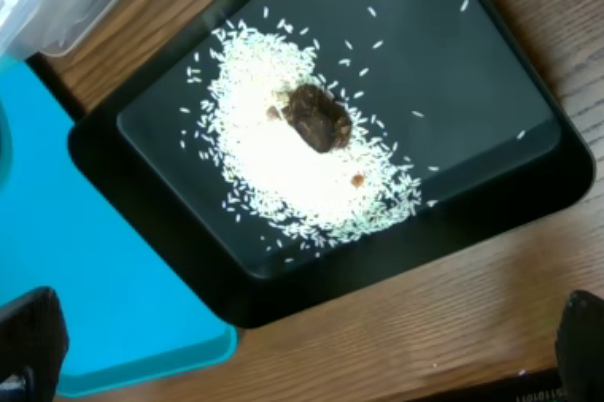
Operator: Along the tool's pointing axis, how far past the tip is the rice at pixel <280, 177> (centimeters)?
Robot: 22.7 cm
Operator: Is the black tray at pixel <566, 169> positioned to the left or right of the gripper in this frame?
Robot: right
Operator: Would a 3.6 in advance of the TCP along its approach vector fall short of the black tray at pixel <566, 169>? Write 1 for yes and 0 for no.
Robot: 1
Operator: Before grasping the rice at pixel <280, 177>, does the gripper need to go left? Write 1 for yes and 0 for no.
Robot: 1
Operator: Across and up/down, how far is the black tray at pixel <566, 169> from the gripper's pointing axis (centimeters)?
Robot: 13.4 cm to the right; 6.0 cm down
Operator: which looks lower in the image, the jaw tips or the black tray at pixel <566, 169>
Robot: the jaw tips
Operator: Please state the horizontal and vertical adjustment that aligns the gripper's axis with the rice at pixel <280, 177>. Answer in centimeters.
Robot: 2.0 cm to the left; 10.1 cm down
